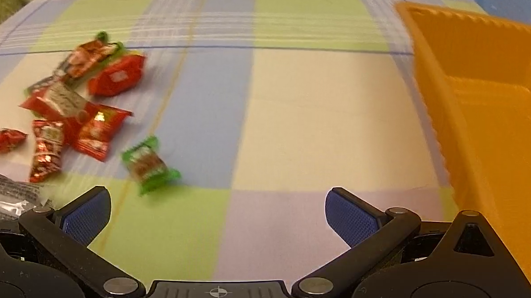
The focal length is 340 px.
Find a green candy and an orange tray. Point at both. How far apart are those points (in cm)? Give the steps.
Green candy: at (150, 165), depth ≈ 21.7 cm
Orange tray: at (437, 87), depth ≈ 17.6 cm
Difference in the image plane ≈ 18.9 cm
Depth difference = 21.7 − 17.6 = 4.1 cm
Distance = √(difference in the image plane² + depth difference²) = √(18.9² + 4.1²) = 19.3 cm
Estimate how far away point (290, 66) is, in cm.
31.1
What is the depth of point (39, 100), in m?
0.250
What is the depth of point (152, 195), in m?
0.215
